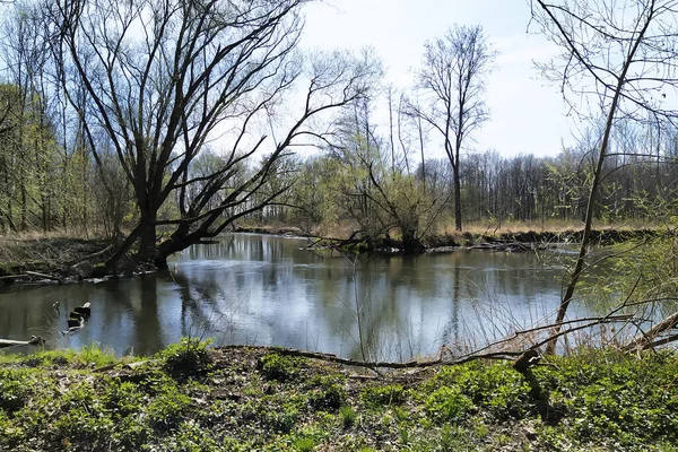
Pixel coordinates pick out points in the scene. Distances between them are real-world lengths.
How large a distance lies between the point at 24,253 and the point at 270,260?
1176cm

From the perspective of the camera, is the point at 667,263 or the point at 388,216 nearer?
the point at 667,263

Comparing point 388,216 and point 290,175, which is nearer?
point 290,175

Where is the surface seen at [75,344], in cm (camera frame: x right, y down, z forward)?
(-540, 242, 962)

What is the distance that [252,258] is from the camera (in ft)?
92.8

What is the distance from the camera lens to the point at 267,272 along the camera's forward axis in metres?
21.3

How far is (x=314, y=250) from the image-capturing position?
31.9m

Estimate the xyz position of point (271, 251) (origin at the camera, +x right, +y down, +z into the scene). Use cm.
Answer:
(-460, 174, 3222)

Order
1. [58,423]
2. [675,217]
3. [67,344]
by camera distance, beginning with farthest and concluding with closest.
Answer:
[67,344] > [675,217] > [58,423]

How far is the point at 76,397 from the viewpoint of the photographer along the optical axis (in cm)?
390

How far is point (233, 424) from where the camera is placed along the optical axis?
396 cm

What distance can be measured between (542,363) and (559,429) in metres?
1.55

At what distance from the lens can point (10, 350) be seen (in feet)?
28.2

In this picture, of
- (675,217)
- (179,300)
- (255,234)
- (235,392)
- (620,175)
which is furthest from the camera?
(255,234)

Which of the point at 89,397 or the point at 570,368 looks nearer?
the point at 89,397

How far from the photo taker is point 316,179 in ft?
101

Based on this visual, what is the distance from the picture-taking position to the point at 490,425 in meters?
3.83

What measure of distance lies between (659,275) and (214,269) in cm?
2016

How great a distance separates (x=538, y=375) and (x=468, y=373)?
2.18 ft

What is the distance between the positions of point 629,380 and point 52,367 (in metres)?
6.33

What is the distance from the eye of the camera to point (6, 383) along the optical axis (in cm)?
406

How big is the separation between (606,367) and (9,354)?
9.20 meters

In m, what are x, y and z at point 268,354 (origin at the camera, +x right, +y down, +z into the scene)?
(-0.88, 1.59, 5.84)
